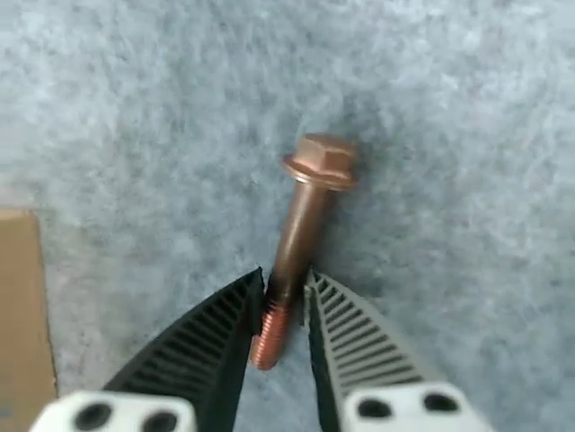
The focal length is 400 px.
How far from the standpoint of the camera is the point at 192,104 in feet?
0.38

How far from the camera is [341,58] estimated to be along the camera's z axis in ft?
0.34

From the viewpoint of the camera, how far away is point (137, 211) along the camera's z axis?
0.13 meters

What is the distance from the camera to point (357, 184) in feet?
0.37

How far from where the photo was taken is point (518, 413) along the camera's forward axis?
0.12 meters

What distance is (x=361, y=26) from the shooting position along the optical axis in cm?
10.3

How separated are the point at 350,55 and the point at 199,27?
4.1 cm

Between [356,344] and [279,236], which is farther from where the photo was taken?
[279,236]

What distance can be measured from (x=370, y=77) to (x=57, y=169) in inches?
3.90

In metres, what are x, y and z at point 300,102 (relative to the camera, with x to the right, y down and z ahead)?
(0.004, -0.031, 0.110)

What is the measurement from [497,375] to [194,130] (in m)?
0.11

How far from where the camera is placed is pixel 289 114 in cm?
11.1

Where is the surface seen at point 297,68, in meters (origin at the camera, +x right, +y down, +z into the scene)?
(0.003, -0.039, 0.108)

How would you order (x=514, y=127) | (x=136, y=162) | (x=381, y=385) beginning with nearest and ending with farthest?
(x=381, y=385) < (x=514, y=127) < (x=136, y=162)

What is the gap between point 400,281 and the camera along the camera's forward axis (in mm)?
118

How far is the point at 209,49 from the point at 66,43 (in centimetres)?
4.3

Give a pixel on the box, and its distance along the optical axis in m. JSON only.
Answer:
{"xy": [18, 307], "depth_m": 0.130}

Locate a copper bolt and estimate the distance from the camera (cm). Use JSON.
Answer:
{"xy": [305, 217], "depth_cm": 10.7}
